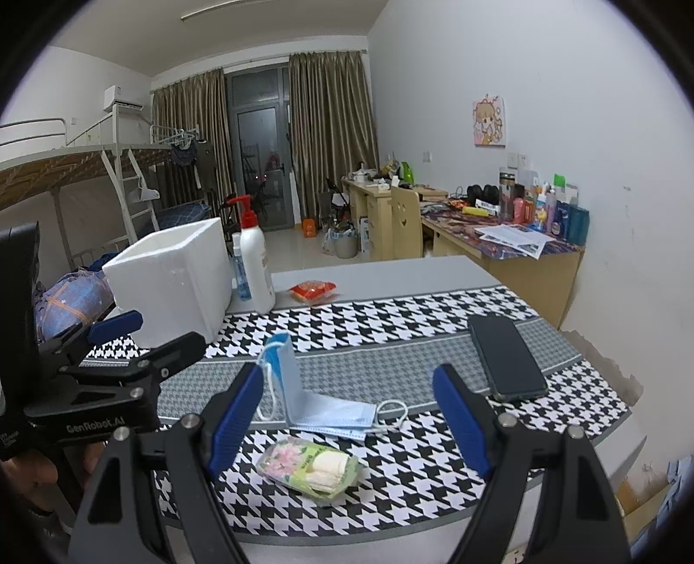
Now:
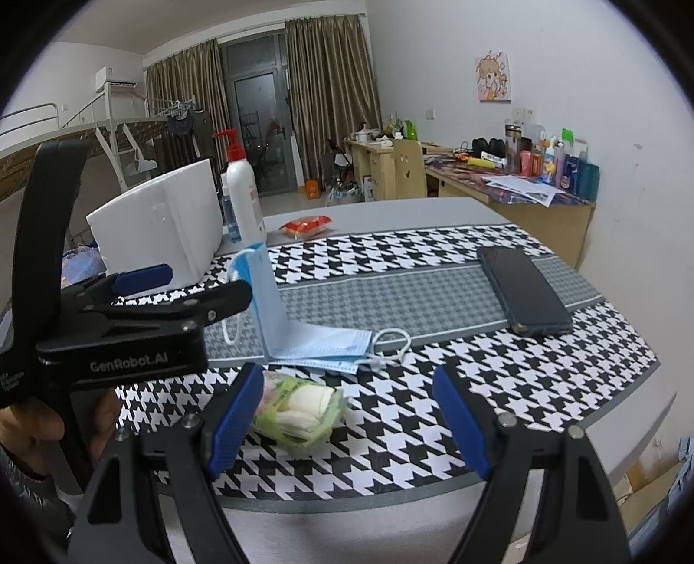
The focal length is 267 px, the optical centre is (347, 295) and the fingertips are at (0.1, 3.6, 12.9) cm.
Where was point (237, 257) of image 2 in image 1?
[267, 348]
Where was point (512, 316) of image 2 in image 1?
[493, 385]
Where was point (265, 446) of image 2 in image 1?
[292, 496]
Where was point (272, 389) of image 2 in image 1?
[298, 454]
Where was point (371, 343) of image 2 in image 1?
[375, 414]
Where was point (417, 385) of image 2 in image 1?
[412, 447]
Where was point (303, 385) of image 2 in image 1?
[324, 451]
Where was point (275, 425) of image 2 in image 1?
[304, 482]
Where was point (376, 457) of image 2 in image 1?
[380, 503]
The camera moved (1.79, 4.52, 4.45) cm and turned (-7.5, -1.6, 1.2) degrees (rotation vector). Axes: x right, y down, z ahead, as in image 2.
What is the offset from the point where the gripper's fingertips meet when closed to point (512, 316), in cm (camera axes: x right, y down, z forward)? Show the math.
In image 1: (493, 385)
Lens distortion: too large to triangulate
Depth ~ 21.8 cm
Right of the camera ~ 15.7 cm
Down from the camera ~ 1.9 cm
Offset = (right, down, depth) - fingertips = (15.7, 1.9, 21.8) - (0.1, 3.6, 12.9) = (15.6, -1.7, 8.9) cm
If I closed now, would that point be between the fingertips? no
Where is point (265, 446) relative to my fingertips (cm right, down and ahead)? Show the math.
In image 1: (292, 496)
Lens distortion: large, but it has little effect on this depth
Without the rotation = (292, 496) rotated by (7.5, 1.6, -1.2) degrees = (307, 446)
Parallax in x = 307 - 265 = 42 px
Pixels from centre = 307 - 347 = -40 px
Depth = (focal length * move right - pixels from centre * move ahead) / parallax = (267 * 1.79 - (-40) * 4.45) / 42 = (477.93 - (-178)) / 42 = 655.93 / 42 = 15.6 cm
Right of the camera ~ -5.6 cm
Down from the camera ~ 10.3 cm
Offset = (right, down, depth) - fingertips = (-5.6, 10.3, 15.6) - (0.1, 3.6, 12.9) = (-5.7, 6.7, 2.7) cm
If I closed now, would that point be between the fingertips? no
